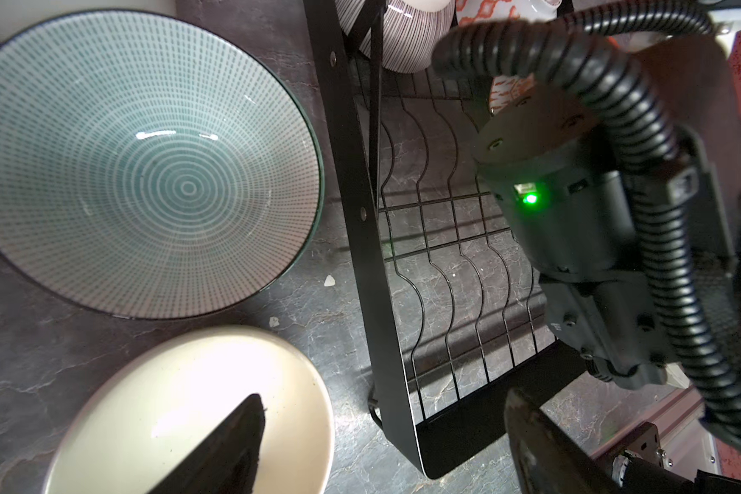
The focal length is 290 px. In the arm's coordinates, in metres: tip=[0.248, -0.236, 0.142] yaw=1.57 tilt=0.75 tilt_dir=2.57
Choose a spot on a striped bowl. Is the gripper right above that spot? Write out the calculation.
Striped bowl: at (404, 30)
Where the gripper would land: (300, 342)
Gap right in the picture ≈ 0.061 m
Gap up in the picture ≈ 0.224 m
Picture right, in the arm's axes = (cos(yaw), sin(yaw)) = (cos(1.57), sin(1.57)) = (0.001, 1.000)
Picture up, in the arm's axes = (-sin(yaw), cos(yaw)) = (-1.000, 0.001)
Move = gap right × picture right + gap up × picture up = 0.061 × (0.001, 1.000) + 0.224 × (-1.000, 0.001) = (-0.224, 0.061) m
Target = tip + move = (0.248, -0.236) + (-0.224, 0.061) = (0.024, -0.175) m
Distance to move = √((-0.224)² + 0.061²) = 0.232 m
Lined up (within 0.02 m)? 0.232 ≥ 0.02, so no
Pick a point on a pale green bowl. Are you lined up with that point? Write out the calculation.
Pale green bowl: at (149, 167)
Where the gripper would land: (300, 342)
Gap right in the picture ≈ -0.087 m
Gap up in the picture ≈ 0.092 m
Picture right, in the arm's axes = (cos(yaw), sin(yaw)) = (cos(1.57), sin(1.57)) = (0.001, 1.000)
Picture up, in the arm's axes = (-sin(yaw), cos(yaw)) = (-1.000, 0.001)
Move = gap right × picture right + gap up × picture up = -0.087 × (0.001, 1.000) + 0.092 × (-1.000, 0.001) = (-0.092, -0.087) m
Target = tip + move = (0.248, -0.236) + (-0.092, -0.087) = (0.156, -0.323) m
Distance to move = √((-0.092)² + (-0.087)²) = 0.127 m
Lined up (within 0.02 m)? 0.127 ≥ 0.02, so no
